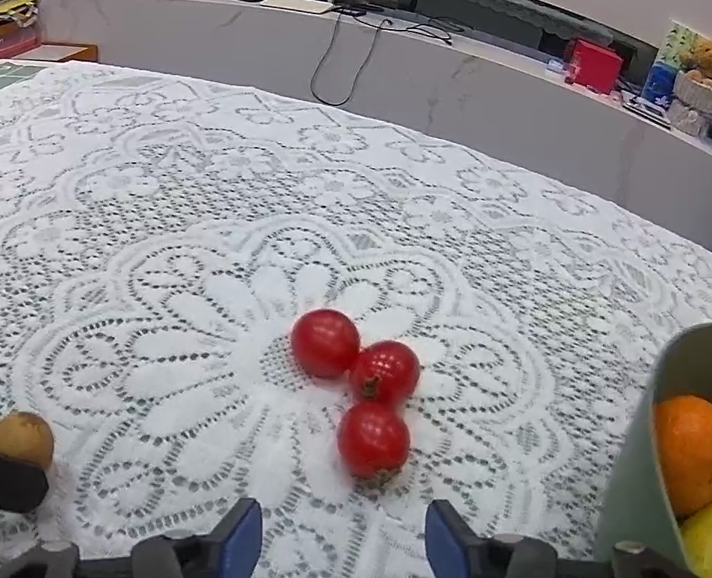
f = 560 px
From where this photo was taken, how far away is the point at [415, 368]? 233 mm
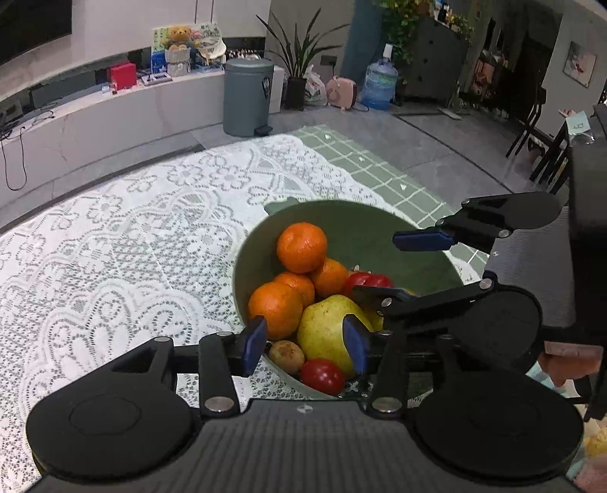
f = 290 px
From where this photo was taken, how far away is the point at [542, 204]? 127 mm
